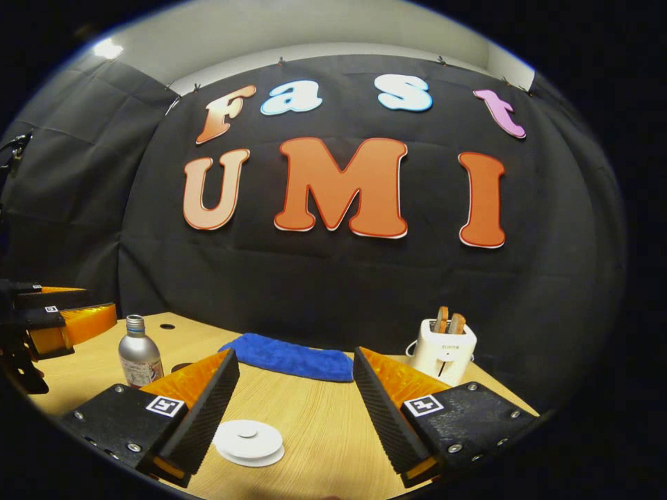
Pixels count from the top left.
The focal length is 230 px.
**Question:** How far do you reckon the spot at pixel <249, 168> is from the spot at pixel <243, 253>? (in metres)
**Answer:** 0.329m

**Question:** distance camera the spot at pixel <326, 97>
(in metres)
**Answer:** 0.644m

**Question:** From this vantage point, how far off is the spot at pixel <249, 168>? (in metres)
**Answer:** 0.661m

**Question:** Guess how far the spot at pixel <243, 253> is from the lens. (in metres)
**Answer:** 0.643m

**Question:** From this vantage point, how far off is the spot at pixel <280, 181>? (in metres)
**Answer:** 0.637m

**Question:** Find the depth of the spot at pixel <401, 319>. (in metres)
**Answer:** 0.562m

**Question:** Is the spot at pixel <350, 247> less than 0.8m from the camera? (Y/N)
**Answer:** Y

